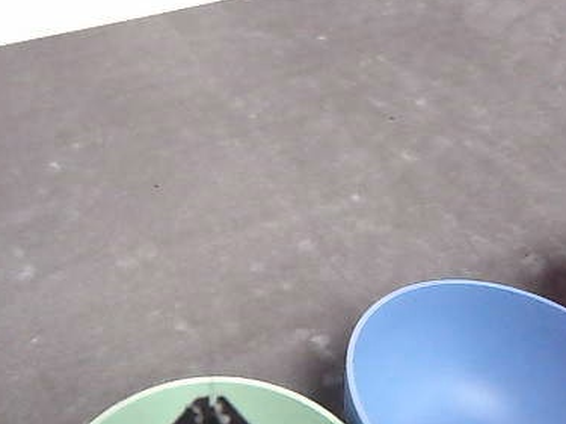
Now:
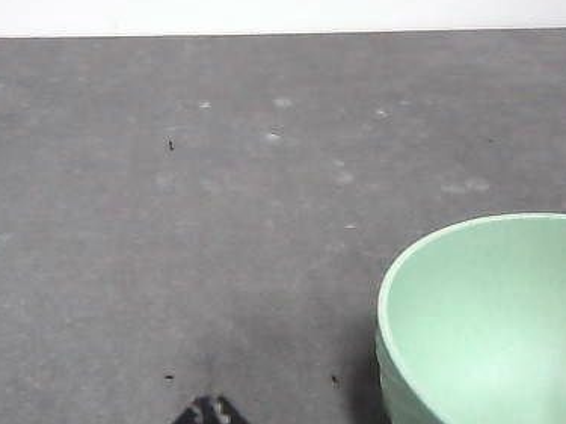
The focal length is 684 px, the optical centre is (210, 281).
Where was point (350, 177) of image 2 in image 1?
[31, 270]
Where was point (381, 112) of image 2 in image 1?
[54, 165]
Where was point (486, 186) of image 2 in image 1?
[155, 251]
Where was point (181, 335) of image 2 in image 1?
out of view
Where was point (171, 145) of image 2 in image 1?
out of view
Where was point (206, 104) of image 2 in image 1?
out of view
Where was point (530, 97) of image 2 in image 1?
[190, 114]
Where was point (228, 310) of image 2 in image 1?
out of view
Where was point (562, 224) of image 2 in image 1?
[178, 390]
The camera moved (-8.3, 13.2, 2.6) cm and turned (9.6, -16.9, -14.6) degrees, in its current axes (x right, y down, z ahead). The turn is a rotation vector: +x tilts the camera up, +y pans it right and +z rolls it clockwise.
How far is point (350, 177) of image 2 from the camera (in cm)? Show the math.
Same point in image 1: (31, 270)
Lens distortion: small
Without the rotation = (31, 270) rotated by (-9.6, 16.9, 14.6) degrees = (228, 365)
Shift in y = 365 - 177 = 188 px
Pixels from centre = 365 - 281 = 84 px
Depth = (focal length · move down - pixels from centre · move ahead) / shift = (684 · 13.2 - 84 · 2.6) / 188 = (9028.8 - 218.4) / 188 = 8810.4 / 188 = 46.9 cm
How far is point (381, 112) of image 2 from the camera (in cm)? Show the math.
Same point in image 1: (54, 165)
Lens distortion: small
Without the rotation = (54, 165) rotated by (-9.6, 16.9, 14.6) degrees = (276, 272)
Shift in y = 272 - 112 = 160 px
Pixels from centre = 272 - 281 = -9 px
Depth = (focal length · move down - pixels from centre · move ahead) / shift = (684 · 13.2 - (-9) · 2.6) / 160 = (9028.8 - (-23.4)) / 160 = 9052.2 / 160 = 56.6 cm
